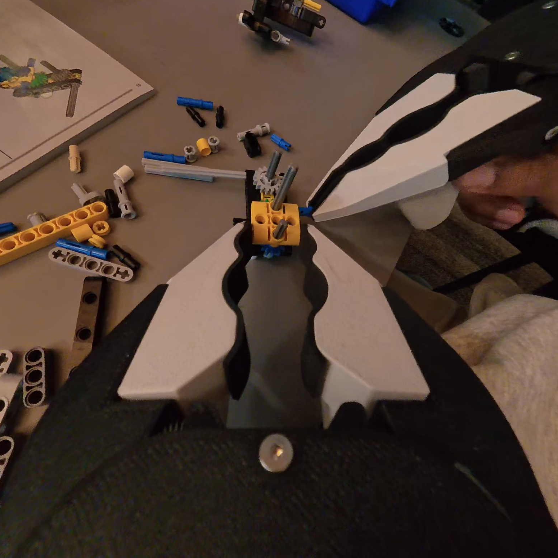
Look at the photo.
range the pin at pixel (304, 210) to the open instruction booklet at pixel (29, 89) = 179 millimeters
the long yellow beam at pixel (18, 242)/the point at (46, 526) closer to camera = The point at (46, 526)
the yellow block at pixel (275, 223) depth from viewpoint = 148 millimeters
